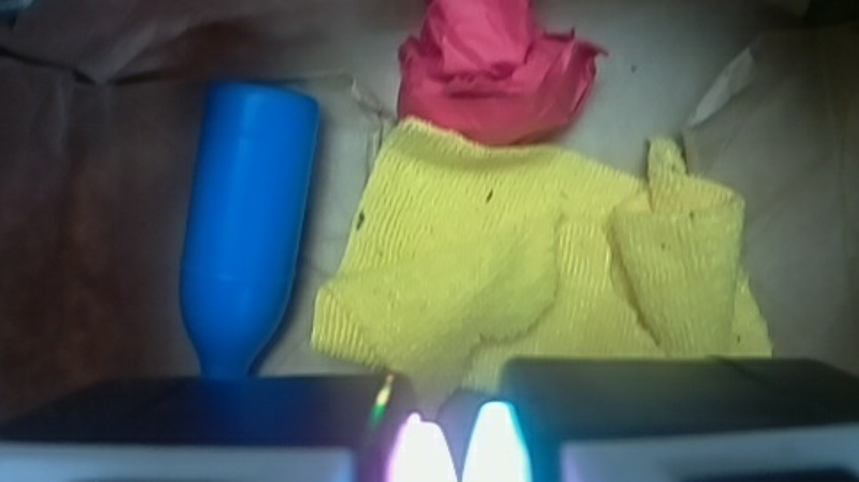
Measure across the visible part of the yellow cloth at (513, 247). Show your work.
Actual size ≈ 12.5 cm
Opposite edges: (335, 276), (743, 212)
Size in pixels = sqrt((743 - 335)^2 + (276 - 212)^2) = 413 px
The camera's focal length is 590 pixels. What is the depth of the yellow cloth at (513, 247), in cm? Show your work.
Distance = focal length * actual size / size in pixels = 590 * 12.5 / 413 = 17.9 cm
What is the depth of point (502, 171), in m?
0.197
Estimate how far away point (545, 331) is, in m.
0.189
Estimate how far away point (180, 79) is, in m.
0.200
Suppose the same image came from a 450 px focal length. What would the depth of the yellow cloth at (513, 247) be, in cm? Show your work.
Distance = focal length * actual size / size in pixels = 450 * 12.5 / 413 = 13.6 cm
